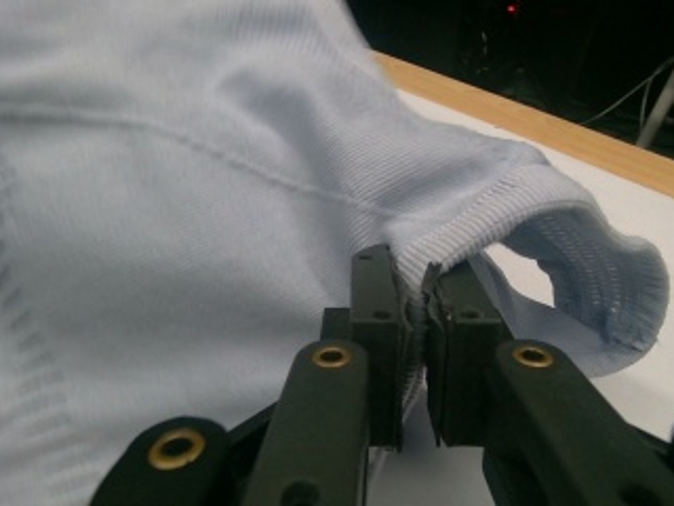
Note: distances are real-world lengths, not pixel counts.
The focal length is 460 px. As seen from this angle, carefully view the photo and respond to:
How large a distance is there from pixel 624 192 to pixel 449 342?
1.013 feet

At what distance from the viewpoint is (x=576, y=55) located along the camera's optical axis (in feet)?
4.76

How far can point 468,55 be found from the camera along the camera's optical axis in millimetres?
1660

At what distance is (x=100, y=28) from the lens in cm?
18.0

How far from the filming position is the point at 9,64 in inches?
6.85

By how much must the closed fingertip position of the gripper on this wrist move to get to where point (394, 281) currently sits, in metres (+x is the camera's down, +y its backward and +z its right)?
(-0.001, 0.018, -0.004)

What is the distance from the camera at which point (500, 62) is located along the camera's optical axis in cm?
182.4

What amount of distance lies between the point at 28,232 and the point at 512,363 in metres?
0.15

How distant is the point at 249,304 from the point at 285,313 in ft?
0.04

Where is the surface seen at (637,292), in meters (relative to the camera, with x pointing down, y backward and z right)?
(0.013, -0.141, 0.097)

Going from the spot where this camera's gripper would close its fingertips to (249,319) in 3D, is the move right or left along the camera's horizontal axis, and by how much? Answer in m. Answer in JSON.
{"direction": "left", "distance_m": 0.044}

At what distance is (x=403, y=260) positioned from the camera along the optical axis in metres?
0.10

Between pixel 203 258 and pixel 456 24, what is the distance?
1.55m

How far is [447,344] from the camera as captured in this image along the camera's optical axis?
0.08 meters

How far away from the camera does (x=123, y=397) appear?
14.9 centimetres

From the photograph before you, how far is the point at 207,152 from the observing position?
163 mm

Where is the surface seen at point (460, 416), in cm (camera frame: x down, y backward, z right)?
(2.8, -7.7, 2.1)

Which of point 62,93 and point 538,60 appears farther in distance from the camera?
point 538,60

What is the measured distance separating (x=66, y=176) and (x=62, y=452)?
8.6 centimetres

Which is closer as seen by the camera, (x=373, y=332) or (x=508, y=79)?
(x=373, y=332)

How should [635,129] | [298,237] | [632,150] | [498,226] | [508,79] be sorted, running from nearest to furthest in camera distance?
[498,226] → [298,237] → [632,150] → [635,129] → [508,79]

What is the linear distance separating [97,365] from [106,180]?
6.1 cm

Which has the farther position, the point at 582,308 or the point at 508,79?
the point at 508,79

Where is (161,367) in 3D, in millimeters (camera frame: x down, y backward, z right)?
(37, -153, -57)

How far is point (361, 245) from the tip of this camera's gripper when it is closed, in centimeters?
2.6

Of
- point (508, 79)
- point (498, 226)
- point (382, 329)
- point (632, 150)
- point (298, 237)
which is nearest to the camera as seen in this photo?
point (382, 329)

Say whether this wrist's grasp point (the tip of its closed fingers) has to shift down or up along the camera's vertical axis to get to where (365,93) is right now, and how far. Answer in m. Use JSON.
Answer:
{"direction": "up", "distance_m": 0.060}
